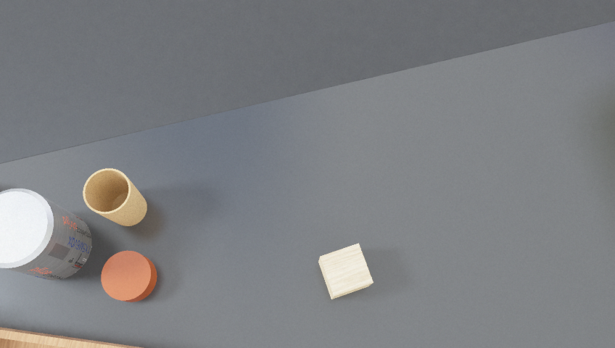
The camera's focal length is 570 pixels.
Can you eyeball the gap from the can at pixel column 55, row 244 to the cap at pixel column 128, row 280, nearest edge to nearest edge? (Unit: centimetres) 2.8 cm
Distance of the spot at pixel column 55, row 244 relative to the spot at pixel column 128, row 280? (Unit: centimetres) 8.7 cm
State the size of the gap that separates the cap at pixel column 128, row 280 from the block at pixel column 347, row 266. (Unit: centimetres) 17.5 cm
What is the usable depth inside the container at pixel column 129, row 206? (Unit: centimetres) 7.4 cm
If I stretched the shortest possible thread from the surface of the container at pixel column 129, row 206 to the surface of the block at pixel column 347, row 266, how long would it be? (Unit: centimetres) 19.7 cm
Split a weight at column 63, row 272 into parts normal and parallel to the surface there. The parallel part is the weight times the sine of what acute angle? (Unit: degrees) 90 degrees
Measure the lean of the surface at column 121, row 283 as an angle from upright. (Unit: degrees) 90 degrees
